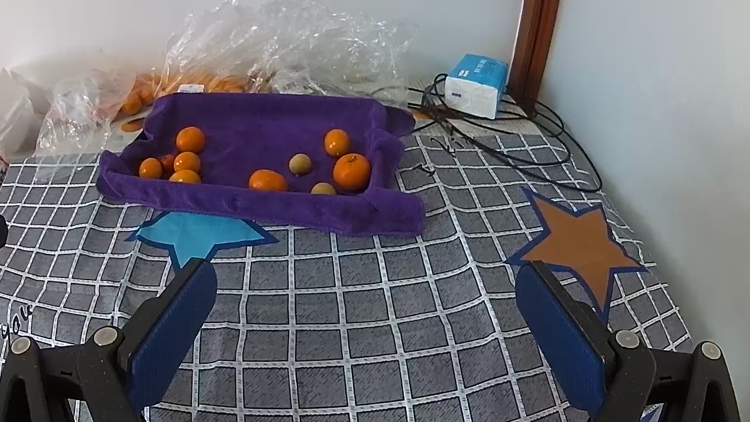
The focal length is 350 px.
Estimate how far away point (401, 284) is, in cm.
30.6
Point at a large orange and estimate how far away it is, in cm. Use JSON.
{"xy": [262, 180], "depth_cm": 35.4}
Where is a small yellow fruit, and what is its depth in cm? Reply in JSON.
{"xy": [300, 164], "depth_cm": 40.5}
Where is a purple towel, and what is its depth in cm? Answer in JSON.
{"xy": [252, 131], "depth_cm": 48.0}
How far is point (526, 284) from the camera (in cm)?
9.9
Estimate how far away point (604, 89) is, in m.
0.47
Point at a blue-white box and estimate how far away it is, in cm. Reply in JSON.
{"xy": [475, 84], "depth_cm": 52.4}
